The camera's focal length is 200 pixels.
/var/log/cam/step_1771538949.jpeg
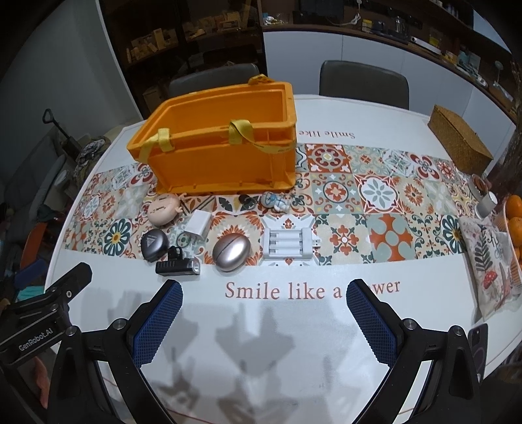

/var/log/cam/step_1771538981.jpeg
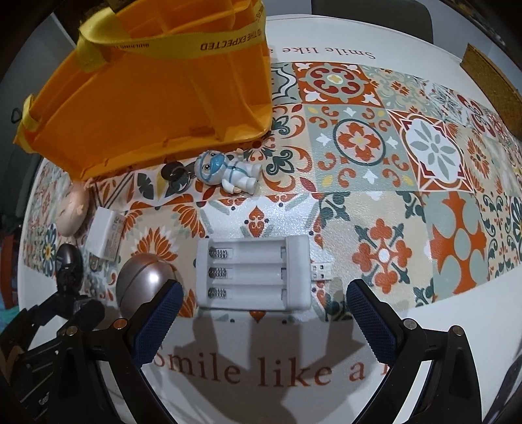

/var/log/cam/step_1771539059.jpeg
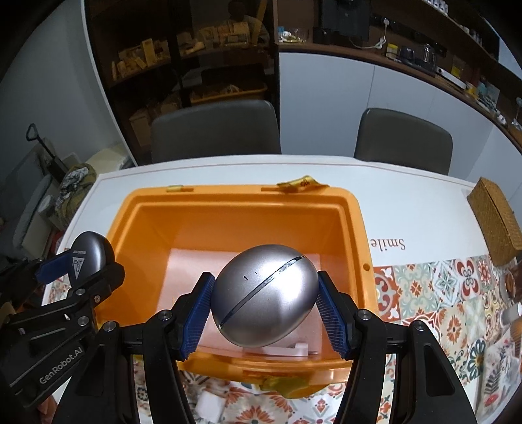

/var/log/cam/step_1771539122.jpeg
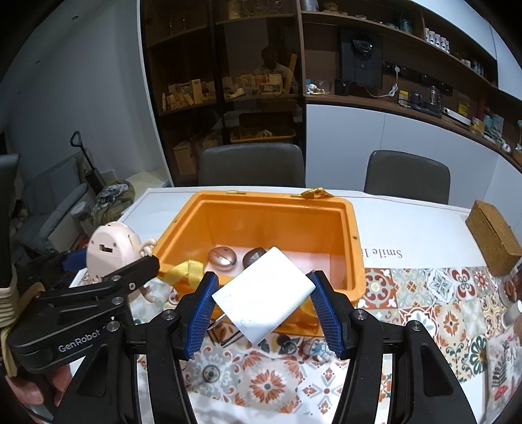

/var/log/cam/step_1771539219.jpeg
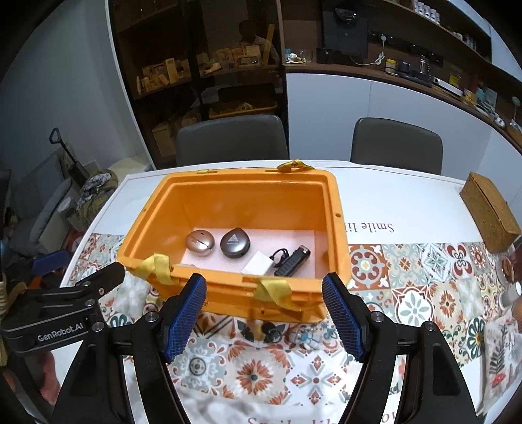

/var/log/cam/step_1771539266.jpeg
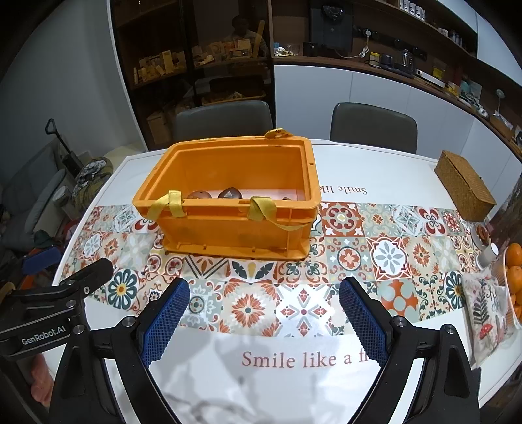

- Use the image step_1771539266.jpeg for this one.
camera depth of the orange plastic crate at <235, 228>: 12 inches
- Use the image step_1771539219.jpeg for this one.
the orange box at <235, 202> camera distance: 14 inches
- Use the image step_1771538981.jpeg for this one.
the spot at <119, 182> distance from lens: 7 inches
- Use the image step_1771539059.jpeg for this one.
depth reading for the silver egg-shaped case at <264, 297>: 4 inches
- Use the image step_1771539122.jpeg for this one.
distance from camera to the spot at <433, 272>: 13 inches
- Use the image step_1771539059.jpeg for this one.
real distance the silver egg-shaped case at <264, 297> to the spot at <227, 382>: 9 inches
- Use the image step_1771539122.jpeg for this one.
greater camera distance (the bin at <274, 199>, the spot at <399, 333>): the bin at <274, 199>
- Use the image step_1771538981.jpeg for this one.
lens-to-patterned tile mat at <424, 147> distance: 6 inches
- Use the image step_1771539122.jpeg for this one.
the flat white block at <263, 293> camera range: 4 inches
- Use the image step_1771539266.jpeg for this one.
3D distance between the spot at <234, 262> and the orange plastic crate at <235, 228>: 3 inches
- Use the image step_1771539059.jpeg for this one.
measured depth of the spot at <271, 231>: 10 inches
